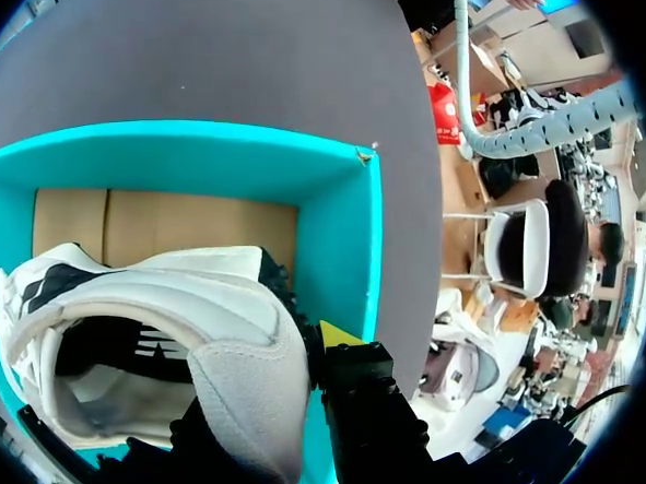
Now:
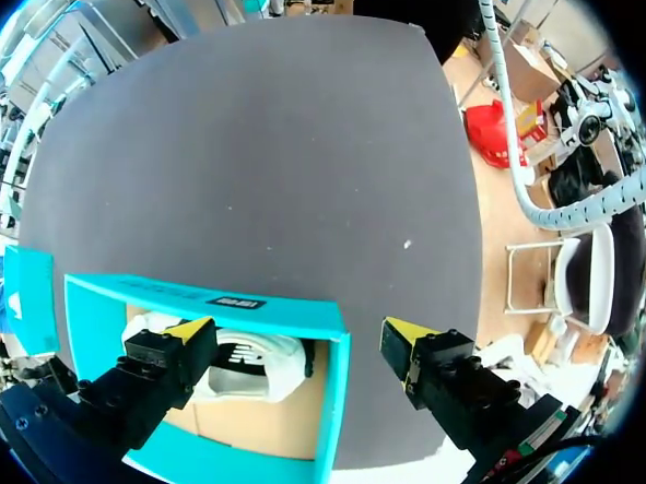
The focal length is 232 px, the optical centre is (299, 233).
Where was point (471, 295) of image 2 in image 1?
[435, 212]
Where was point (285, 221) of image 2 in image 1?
[247, 102]
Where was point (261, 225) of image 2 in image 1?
[217, 104]
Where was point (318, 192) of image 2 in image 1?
[285, 81]
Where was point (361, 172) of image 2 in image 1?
[330, 74]
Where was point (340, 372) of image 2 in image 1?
[374, 212]
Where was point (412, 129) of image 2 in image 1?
[378, 57]
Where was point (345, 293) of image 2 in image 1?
hidden
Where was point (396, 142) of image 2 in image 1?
[363, 61]
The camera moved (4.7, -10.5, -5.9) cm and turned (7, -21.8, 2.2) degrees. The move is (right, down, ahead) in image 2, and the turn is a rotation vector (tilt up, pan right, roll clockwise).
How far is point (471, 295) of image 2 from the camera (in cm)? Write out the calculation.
In image 1: (435, 212)
Lens distortion: too large to triangulate
Estimated depth ~ 27.2 cm
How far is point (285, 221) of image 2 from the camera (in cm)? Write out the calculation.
In image 1: (247, 102)
Lens distortion: too large to triangulate
Estimated depth ~ 31.5 cm
